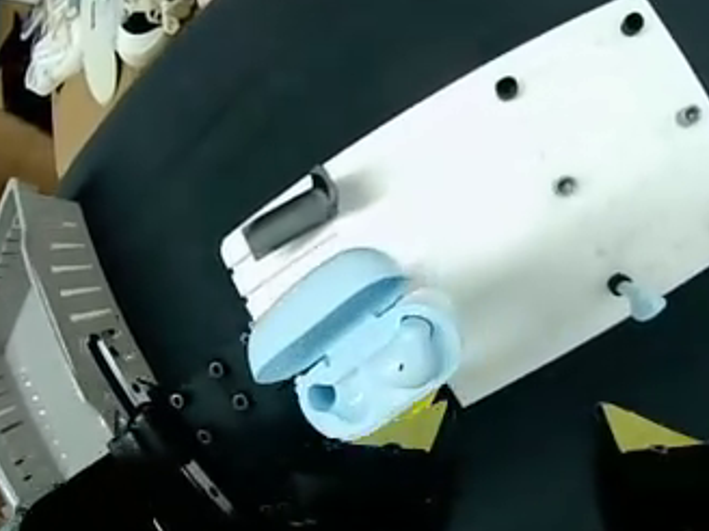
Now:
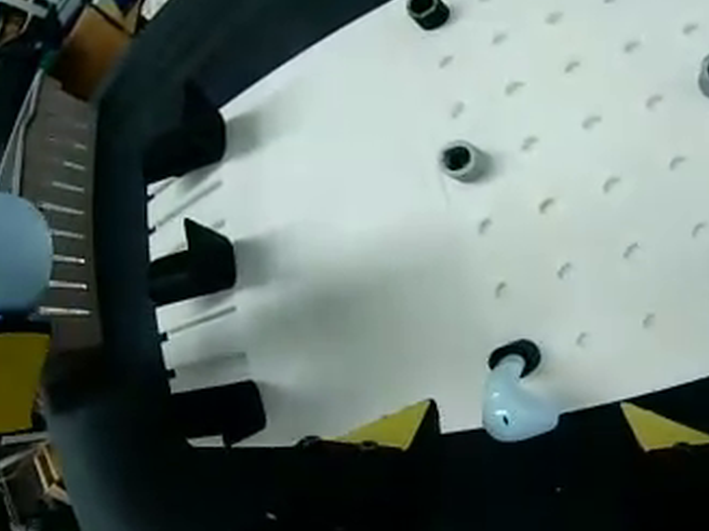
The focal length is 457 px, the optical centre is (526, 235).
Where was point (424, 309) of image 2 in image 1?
[558, 276]
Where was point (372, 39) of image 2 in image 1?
[466, 111]
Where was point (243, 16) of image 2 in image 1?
[282, 89]
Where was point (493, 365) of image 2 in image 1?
[614, 289]
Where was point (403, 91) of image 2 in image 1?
[502, 147]
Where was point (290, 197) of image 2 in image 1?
[427, 233]
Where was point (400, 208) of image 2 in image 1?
[526, 221]
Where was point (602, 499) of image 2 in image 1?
[673, 349]
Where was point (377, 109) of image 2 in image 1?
[485, 160]
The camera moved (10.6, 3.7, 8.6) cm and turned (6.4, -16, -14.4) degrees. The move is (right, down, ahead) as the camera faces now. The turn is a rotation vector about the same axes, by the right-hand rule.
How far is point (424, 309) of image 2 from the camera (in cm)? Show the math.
In image 1: (558, 276)
Lens distortion: small
Without the rotation = (558, 276) rotated by (-6.4, 16, 14.4) degrees = (674, 356)
Shift in x = 674 − 424 = 250 px
Pixels from centre = 674 − 526 = 148 px
Depth = (focal length × move right − pixels from centre × move ahead) ÷ shift = (457 × 10.6 − 148 × 8.6) ÷ 250 = (4844.2 − 1272.8) ÷ 250 = 3571.4 ÷ 250 = 14.3 cm
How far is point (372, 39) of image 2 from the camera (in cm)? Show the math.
In image 1: (466, 111)
Lens distortion: too large to triangulate
Depth ≈ 15.8 cm
